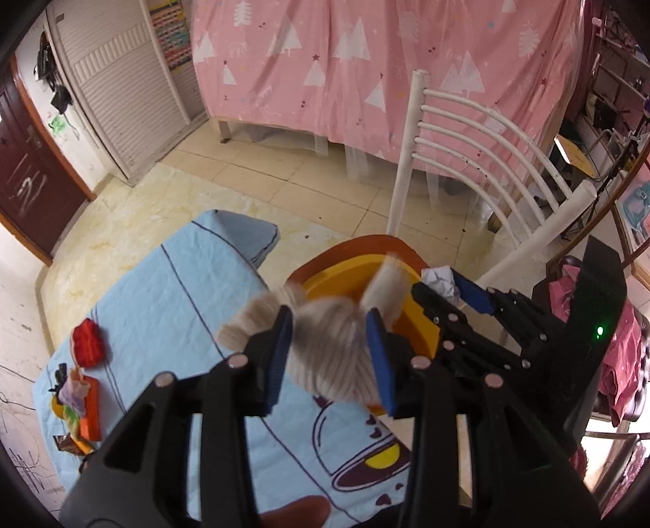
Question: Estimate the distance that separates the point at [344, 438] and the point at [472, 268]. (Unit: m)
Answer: roughly 1.12 metres

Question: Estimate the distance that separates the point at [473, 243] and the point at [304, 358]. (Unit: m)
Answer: roughly 1.26 metres

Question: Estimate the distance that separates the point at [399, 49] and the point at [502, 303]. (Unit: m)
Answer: roughly 1.06 metres

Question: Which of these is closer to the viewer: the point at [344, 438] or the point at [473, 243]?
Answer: the point at [344, 438]

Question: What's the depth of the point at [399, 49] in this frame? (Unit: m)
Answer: roughly 0.73 metres

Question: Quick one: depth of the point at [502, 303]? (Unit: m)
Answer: roughly 0.16 metres

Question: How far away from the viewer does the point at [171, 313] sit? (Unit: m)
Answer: roughly 0.24 metres

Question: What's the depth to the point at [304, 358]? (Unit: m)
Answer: roughly 0.11 metres

